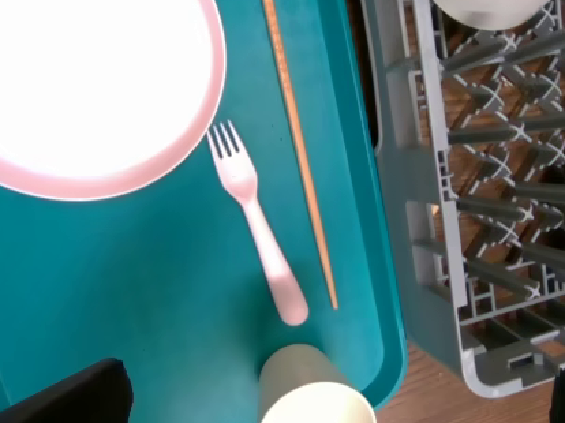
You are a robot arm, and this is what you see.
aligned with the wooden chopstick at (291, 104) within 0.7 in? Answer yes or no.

no

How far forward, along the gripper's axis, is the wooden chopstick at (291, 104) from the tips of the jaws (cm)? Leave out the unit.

25.5

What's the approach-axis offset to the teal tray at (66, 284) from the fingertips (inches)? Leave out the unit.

7.2

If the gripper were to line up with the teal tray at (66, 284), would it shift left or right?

left

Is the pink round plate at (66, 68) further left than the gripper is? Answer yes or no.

yes

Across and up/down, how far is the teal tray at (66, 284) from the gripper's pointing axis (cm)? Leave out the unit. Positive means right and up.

(-19.0, -9.8)

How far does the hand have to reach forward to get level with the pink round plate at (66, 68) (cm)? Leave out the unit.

22.4

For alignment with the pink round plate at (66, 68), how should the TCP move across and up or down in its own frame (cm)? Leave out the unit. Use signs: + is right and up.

(-17.6, 3.9)

